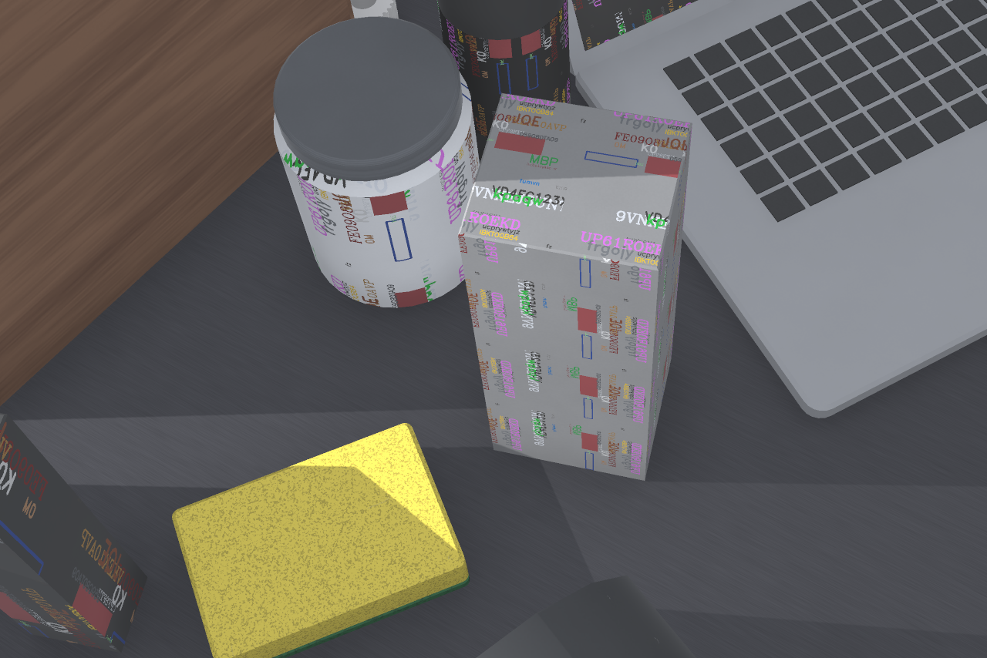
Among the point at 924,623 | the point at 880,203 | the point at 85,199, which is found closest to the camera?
the point at 924,623

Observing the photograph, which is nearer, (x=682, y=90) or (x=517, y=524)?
(x=517, y=524)

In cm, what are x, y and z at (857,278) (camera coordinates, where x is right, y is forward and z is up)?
(17.5, 68.1, 2.4)

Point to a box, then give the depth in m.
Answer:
(575, 279), 0.506 m

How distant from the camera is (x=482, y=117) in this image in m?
0.689

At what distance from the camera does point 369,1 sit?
792mm

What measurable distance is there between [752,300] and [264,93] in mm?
265

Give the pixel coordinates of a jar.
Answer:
(378, 157)

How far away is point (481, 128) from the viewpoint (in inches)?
27.48

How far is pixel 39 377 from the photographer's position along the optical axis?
699 millimetres

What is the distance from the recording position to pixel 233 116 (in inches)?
27.88

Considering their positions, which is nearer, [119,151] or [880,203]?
[119,151]

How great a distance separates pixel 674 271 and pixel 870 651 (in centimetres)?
18.7

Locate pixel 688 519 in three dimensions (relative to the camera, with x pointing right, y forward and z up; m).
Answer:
(0.088, 0.641, -0.086)

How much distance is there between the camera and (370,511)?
622 millimetres

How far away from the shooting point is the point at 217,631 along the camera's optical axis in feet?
1.970

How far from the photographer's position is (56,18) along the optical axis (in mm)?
577

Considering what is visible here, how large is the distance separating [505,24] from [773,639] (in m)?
0.293

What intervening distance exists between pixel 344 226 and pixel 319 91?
0.061 metres
